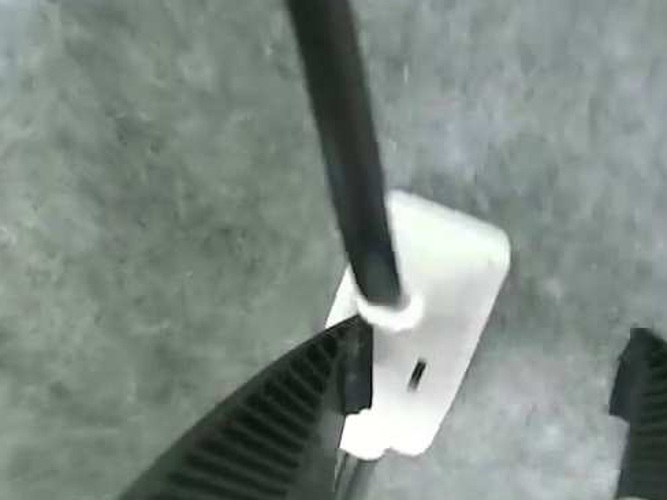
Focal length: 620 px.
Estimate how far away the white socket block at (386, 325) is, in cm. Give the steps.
Actual size ≈ 3.5 cm
Edge pixels: (334, 303), (470, 360)
Size in the image = √((470 - 334)² + (360 - 303)²) = 147 px
Depth = focal length · actual size / size in the image = 620 · 3.5 / 147 = 14.8 cm
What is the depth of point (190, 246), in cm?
14.4
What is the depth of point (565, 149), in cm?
13.5
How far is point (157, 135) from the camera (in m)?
0.14
